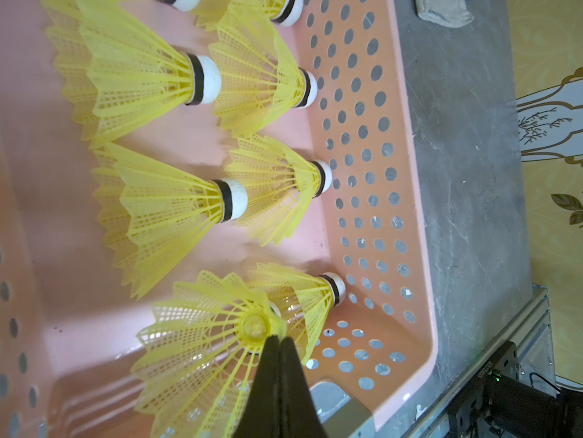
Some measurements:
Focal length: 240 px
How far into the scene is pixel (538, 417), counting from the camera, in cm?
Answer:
31.7
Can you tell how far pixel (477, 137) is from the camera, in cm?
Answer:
39.0
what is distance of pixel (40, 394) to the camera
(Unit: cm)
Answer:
10.6
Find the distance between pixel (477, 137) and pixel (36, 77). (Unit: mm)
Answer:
498
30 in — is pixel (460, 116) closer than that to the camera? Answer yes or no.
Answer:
yes
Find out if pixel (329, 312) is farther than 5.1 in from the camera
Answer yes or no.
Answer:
yes
